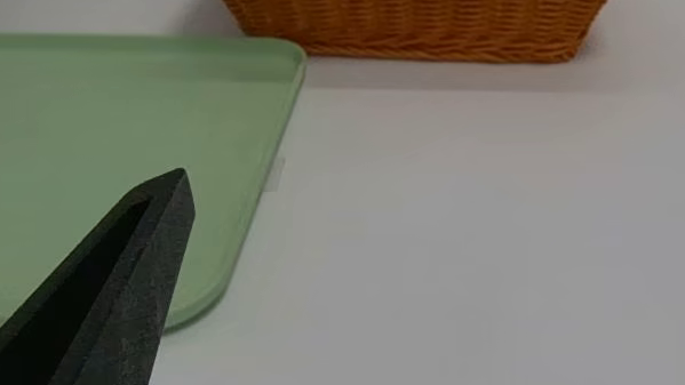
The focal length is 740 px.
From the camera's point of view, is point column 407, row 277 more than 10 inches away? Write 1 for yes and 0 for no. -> 1
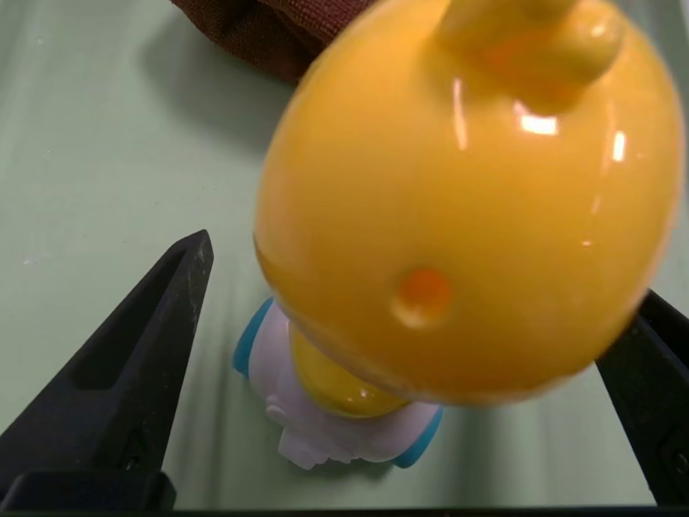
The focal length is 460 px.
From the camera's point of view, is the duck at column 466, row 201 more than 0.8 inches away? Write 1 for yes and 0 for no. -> 1
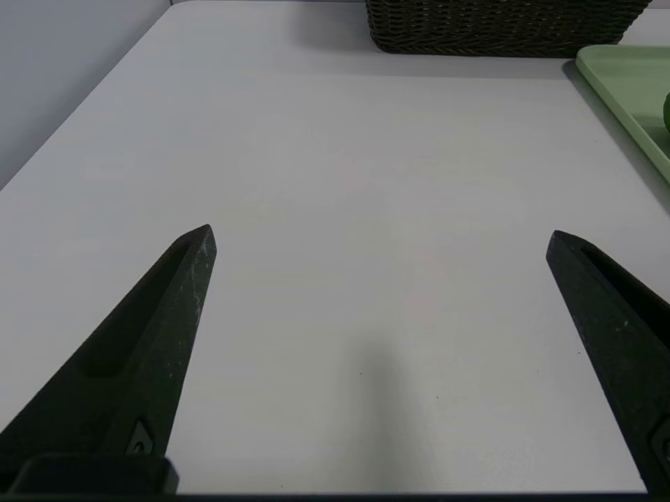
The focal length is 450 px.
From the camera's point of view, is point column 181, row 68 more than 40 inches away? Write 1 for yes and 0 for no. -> 0
